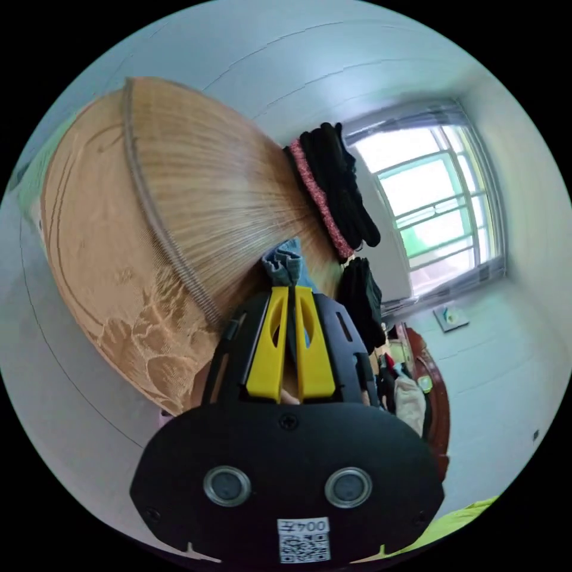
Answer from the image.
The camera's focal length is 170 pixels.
depth of pixel (403, 207)
[m]

That's 2.34 m.

please estimate depth for pixel (164, 241)
[m]

That's 0.18 m.

the depth at pixel (415, 243) in m?

Around 2.59 m.

is pixel (233, 266) nearer to camera compared to pixel (432, 254)
Yes or no?

Yes.

What's the camera depth reading for pixel (389, 307) in m?

The depth is 3.11 m.

Pixel (164, 241) from pixel (432, 254), distance in m?

My estimate is 3.92 m.

